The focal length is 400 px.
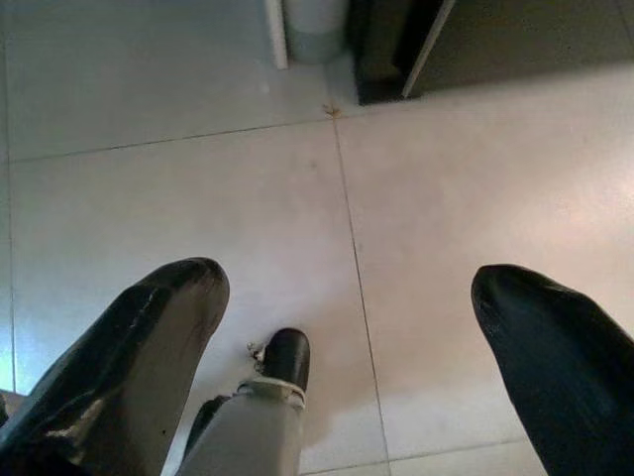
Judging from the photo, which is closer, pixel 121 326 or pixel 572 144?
pixel 121 326

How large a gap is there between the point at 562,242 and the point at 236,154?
573mm

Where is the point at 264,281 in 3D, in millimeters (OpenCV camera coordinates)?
(-89, 77, 660)

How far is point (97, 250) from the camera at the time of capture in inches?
26.61

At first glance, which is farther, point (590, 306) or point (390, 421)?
point (390, 421)

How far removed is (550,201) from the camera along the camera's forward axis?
680mm

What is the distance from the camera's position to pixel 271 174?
68.5cm

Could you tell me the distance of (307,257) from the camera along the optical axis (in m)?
0.665

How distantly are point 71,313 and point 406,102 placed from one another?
67.4 centimetres

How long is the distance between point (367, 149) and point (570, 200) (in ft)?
1.175

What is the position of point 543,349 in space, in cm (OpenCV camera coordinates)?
(4.2, 2.1, 7.4)

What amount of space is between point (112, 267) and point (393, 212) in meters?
0.483

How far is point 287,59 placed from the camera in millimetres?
714

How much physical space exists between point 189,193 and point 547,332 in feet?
2.197

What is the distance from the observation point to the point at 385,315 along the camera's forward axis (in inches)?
25.62

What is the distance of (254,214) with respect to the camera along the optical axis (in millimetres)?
676

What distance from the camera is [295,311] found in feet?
2.145

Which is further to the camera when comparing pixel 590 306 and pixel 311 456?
pixel 311 456

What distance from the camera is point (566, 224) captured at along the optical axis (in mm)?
674

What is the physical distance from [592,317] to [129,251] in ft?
2.321

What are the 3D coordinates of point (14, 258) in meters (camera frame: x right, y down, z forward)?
(-0.522, 0.041, 0.680)
